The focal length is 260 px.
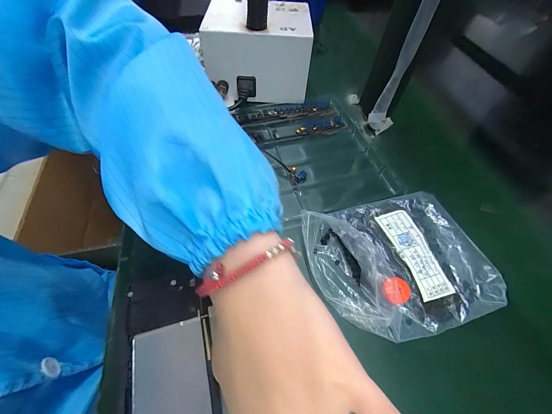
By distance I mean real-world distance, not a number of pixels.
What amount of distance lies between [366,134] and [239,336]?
0.357 metres

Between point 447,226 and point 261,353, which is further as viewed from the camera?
point 447,226

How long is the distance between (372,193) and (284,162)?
0.388 ft

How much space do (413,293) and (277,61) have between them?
36.2 centimetres

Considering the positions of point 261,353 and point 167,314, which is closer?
point 261,353

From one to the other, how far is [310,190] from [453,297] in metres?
0.184

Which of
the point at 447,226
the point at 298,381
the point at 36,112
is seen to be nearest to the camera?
the point at 298,381

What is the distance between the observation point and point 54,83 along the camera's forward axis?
6.28 inches

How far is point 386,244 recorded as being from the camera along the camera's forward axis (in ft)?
0.898

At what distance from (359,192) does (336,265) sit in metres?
0.104

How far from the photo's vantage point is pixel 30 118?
0.531 ft

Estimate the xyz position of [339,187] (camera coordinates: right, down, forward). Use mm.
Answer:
(81, -25, 329)

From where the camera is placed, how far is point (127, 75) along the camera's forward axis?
0.430 ft

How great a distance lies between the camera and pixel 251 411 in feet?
0.393

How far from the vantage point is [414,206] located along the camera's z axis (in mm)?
302

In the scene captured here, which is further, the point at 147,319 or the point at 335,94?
the point at 335,94

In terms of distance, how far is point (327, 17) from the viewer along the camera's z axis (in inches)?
26.83

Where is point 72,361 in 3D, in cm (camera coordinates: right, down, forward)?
(-19.9, 15.2, 25.1)

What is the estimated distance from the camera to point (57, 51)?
139 mm

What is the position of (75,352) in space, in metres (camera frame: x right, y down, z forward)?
(-0.198, 0.144, 0.253)

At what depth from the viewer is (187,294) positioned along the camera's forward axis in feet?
0.732

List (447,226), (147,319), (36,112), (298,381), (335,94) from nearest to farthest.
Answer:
(298,381)
(36,112)
(147,319)
(447,226)
(335,94)

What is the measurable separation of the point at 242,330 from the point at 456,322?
0.224 m
